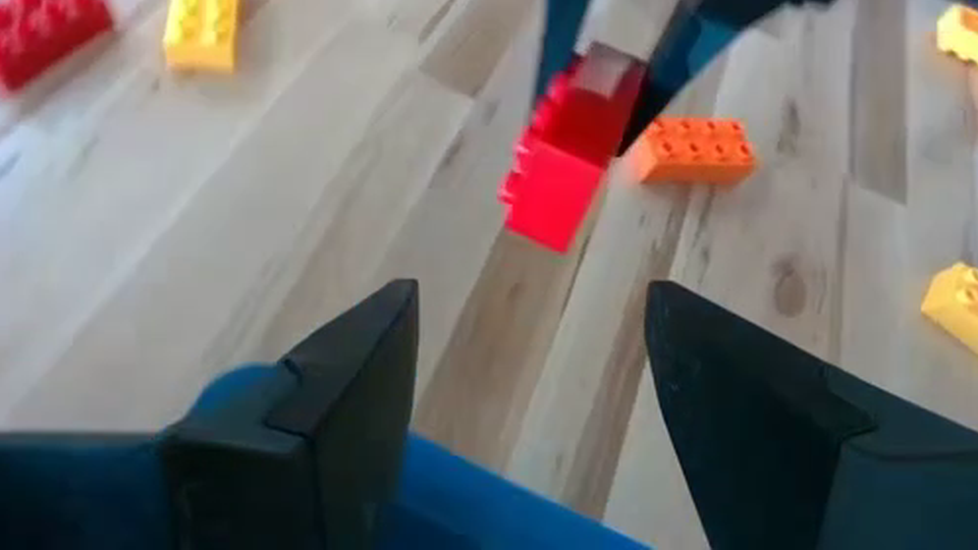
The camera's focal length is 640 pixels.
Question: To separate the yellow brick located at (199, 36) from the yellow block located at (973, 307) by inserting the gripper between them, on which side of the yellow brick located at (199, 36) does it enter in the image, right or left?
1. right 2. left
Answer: 1. right

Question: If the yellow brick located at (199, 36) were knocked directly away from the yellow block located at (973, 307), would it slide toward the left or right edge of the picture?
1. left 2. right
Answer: 1. left

